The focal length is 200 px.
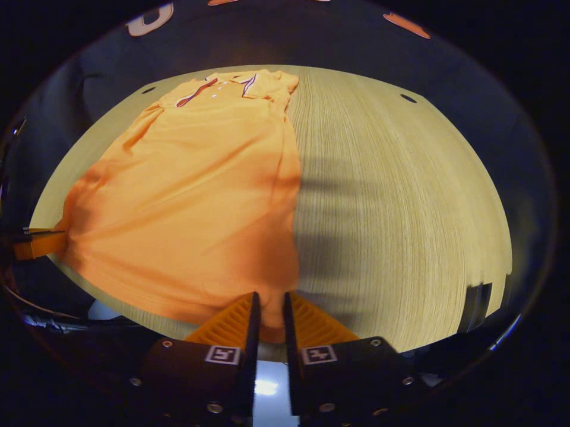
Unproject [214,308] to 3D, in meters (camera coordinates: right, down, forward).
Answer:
(-0.053, 0.083, 0.122)

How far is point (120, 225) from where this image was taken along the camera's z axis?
0.462 feet

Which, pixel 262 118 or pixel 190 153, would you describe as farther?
pixel 262 118

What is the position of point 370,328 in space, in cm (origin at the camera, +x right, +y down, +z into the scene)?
(7.3, 10.5, 11.6)

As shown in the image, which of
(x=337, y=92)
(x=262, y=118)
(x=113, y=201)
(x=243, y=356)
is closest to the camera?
(x=243, y=356)

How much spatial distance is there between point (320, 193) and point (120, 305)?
0.24m

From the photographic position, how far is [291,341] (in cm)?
7.9

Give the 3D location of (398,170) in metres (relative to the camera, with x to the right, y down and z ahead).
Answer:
(0.142, -0.061, 0.200)

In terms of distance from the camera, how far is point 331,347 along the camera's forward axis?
0.06m

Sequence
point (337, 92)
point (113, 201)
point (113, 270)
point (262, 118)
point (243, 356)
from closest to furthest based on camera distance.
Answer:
point (243, 356)
point (113, 270)
point (113, 201)
point (262, 118)
point (337, 92)

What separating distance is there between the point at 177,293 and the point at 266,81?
0.42m

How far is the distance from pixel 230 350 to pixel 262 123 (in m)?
0.26

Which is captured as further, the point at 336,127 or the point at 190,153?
the point at 336,127

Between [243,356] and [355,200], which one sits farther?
[355,200]

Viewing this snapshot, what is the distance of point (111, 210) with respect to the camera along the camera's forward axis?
0.15 m

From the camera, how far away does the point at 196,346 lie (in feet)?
0.19

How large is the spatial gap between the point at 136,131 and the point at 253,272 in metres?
0.31

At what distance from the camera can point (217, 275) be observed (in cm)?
13.2

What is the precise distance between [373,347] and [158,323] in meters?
0.17

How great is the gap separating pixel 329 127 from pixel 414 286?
238mm

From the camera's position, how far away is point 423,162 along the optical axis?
0.21m

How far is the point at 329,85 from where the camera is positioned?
1.090 ft

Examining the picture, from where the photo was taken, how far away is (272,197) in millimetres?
168
